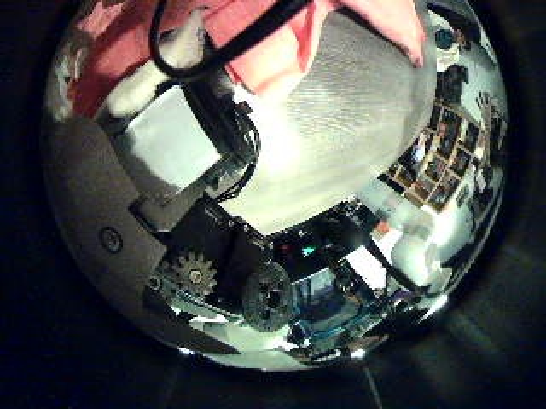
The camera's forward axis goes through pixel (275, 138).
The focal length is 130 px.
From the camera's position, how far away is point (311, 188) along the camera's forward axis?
0.154 meters

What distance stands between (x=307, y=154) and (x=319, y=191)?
75 mm

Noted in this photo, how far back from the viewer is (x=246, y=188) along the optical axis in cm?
11.7

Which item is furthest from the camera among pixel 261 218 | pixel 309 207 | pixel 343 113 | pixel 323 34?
pixel 309 207

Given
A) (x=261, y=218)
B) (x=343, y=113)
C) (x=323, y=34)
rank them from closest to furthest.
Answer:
(x=323, y=34) → (x=343, y=113) → (x=261, y=218)

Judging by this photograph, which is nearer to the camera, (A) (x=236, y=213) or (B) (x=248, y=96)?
(B) (x=248, y=96)

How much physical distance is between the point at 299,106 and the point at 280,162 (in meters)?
0.053

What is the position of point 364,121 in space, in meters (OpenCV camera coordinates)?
(0.112, -0.020, 0.142)

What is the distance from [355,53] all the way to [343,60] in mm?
21

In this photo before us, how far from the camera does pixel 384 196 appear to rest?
0.886ft

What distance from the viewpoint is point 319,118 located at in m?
0.114

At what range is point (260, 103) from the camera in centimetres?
9.0

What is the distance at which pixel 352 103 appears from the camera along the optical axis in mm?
122

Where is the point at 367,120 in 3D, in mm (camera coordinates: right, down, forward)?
(120, -23, 144)

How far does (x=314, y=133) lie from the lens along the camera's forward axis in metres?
0.120

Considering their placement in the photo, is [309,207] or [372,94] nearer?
[372,94]

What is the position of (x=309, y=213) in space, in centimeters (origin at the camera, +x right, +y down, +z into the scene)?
(5.5, 12.2, 18.5)

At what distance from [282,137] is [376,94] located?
0.136 m

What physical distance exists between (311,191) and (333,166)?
0.044 metres

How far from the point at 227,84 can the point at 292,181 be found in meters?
0.112

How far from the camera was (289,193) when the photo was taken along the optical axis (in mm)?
142

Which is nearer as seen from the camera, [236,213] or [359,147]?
[236,213]

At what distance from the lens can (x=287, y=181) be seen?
0.434 feet
